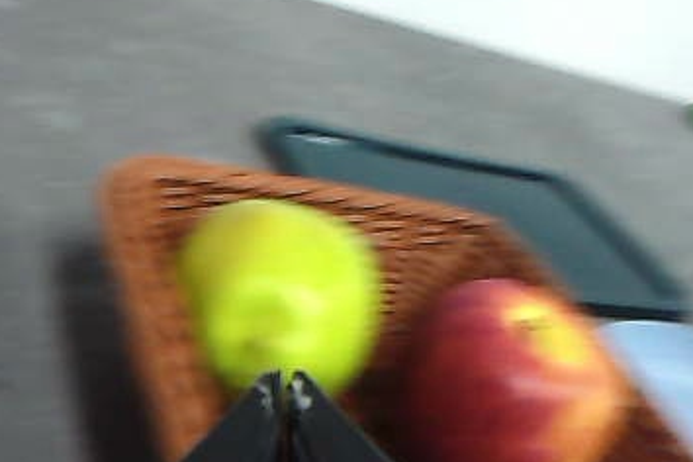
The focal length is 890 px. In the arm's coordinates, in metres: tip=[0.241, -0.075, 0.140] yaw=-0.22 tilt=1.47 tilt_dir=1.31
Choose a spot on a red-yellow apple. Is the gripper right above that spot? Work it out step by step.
Red-yellow apple: at (511, 390)
Going straight down, the gripper lands: below the image
Gap right in the image: about 0.100 m
Gap up in the image: about 0.119 m
Image right, in the arm's axes = (cos(yaw), sin(yaw)) = (cos(-0.22), sin(-0.22)) = (0.976, -0.218)
Image up, in the arm's axes = (-sin(yaw), cos(yaw)) = (0.218, 0.976)
Move = gap right * image right + gap up * image up = 0.100 * (0.976, -0.218) + 0.119 * (0.218, 0.976) = (0.124, 0.094) m
Goal = tip + move = (0.241, -0.075) + (0.124, 0.094) = (0.365, 0.019) m
Distance to move = sqrt(0.124^2 + 0.094^2) = 0.156 m
Lined up (within 0.02 m)? 0.156 >= 0.02, so no
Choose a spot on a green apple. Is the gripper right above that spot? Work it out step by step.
Green apple: at (282, 294)
Going straight down, the gripper lands: below the image
Gap right in the image: about 0.020 m
Gap up in the image: about 0.119 m
Image right, in the arm's axes = (cos(yaw), sin(yaw)) = (cos(-0.22), sin(-0.22)) = (0.976, -0.218)
Image up, in the arm's axes = (-sin(yaw), cos(yaw)) = (0.218, 0.976)
Move = gap right * image right + gap up * image up = 0.020 * (0.976, -0.218) + 0.119 * (0.218, 0.976) = (0.045, 0.112) m
Goal = tip + move = (0.241, -0.075) + (0.045, 0.112) = (0.286, 0.037) m
Distance to move = sqrt(0.045^2 + 0.112^2) = 0.121 m
Lined up (within 0.02 m)? 0.121 >= 0.02, so no
